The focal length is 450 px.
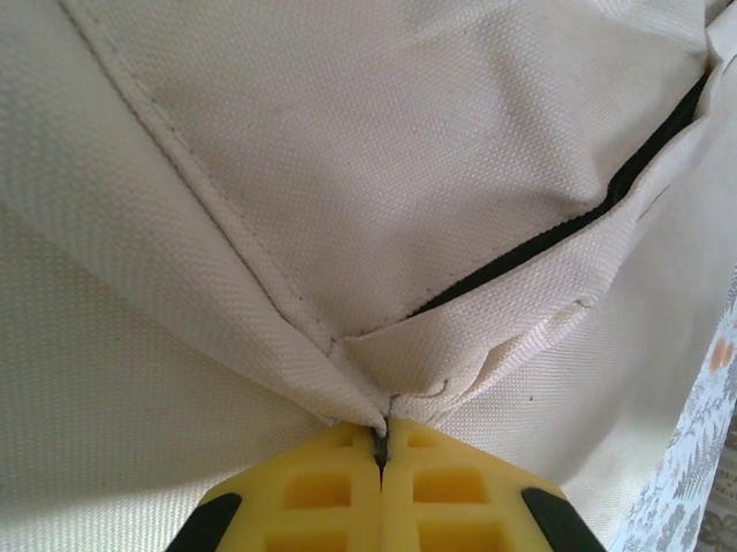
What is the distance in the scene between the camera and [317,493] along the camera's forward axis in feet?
0.234

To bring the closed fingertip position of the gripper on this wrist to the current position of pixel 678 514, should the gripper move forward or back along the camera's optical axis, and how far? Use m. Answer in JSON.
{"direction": "forward", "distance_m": 0.416}

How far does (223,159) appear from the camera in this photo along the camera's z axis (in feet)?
0.255

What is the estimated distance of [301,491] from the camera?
2.76 inches

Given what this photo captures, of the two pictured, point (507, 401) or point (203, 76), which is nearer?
point (203, 76)

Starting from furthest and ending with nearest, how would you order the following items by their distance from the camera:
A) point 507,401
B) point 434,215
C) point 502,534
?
point 507,401
point 434,215
point 502,534

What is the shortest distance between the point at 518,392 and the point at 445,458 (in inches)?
2.77

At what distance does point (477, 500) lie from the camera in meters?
0.068

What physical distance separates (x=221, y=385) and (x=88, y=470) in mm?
26

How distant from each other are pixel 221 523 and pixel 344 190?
59 millimetres

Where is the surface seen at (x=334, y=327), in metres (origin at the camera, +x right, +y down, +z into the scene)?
(-0.008, 0.011, 0.094)

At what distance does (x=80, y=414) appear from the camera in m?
0.076

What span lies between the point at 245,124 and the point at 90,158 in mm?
25

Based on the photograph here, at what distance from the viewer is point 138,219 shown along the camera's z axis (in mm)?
67

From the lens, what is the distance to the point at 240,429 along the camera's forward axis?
3.56 inches

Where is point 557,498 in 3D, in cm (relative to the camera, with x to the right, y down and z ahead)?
(2.6, 3.1, 6.1)

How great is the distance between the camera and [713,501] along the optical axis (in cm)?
60.8

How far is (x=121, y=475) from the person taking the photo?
8.2 cm

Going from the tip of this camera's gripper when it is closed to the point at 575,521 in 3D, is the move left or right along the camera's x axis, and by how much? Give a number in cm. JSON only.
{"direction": "right", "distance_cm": 2.4}

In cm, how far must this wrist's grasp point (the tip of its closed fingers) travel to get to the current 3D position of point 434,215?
5.0

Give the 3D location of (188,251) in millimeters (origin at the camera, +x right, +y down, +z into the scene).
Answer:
(-29, -4, 71)

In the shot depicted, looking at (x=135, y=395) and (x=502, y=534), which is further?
(x=135, y=395)

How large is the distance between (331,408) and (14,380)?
52 mm

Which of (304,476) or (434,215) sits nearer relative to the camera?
(304,476)

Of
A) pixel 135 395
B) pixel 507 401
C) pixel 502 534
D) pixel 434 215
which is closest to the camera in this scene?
pixel 502 534

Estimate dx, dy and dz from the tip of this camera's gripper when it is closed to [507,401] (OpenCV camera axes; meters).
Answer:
(0.038, 0.003, 0.038)

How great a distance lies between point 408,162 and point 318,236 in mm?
26
